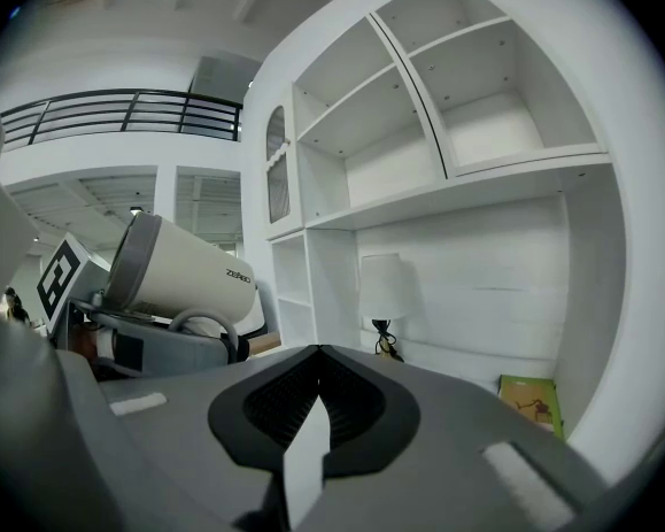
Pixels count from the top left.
foreground pick, pixel <308, 184> vs pixel <187, 170>	pixel <308, 184>
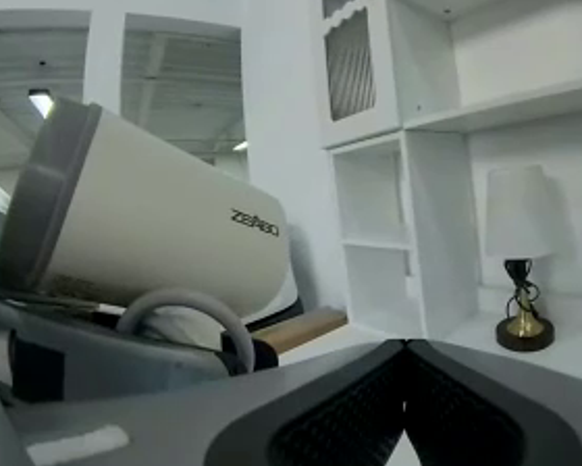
foreground pick, pixel <558, 317> vs pixel <543, 377>	pixel <543, 377>
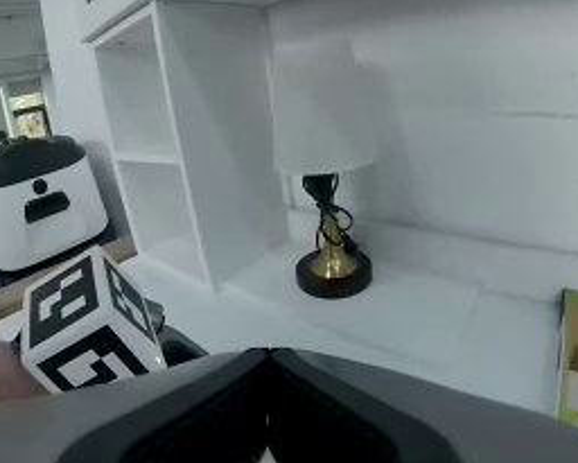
foreground pick, pixel <418, 274> vs pixel <100, 211>	pixel <418, 274>
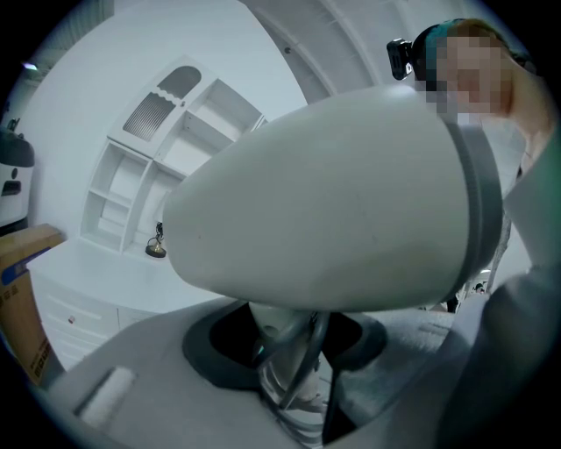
foreground pick, pixel <213, 249> vs pixel <191, 158>	pixel <213, 249>
